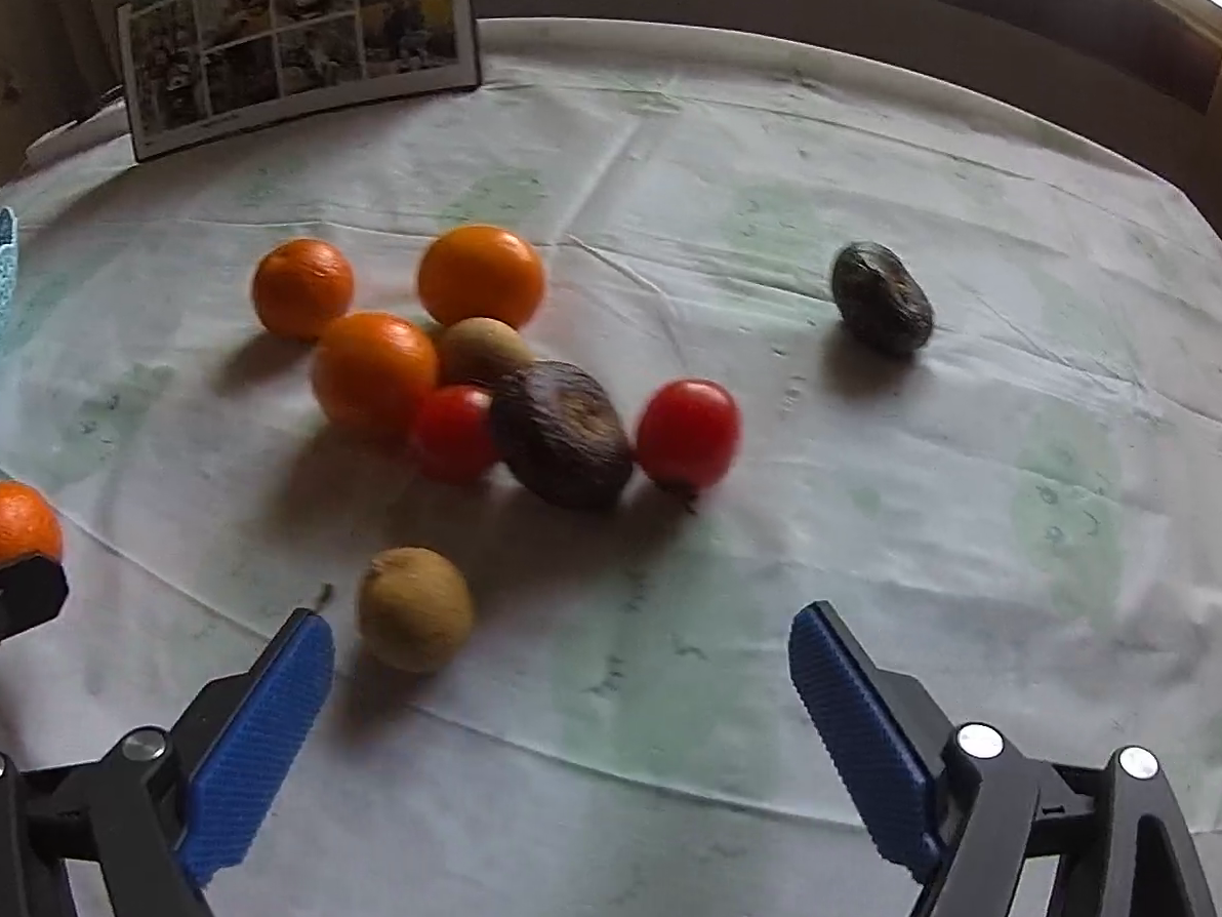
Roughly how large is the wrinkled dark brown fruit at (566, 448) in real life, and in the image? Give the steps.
Physical span: about 4.0 cm
Edges: (526, 367), (598, 511)
Span in the image = sqrt((598 - 526)^2 + (511 - 367)^2) = 161 px
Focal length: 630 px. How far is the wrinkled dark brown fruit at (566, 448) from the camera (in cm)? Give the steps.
Distance = focal length * physical span / span in the image = 630 * 4.0 / 161 = 15.7 cm
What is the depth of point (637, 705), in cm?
13.0
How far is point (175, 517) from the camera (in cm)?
17.1
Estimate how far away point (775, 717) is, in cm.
12.4
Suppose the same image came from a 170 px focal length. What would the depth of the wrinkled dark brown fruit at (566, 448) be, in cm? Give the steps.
Distance = focal length * physical span / span in the image = 170 * 4.0 / 161 = 4.2 cm
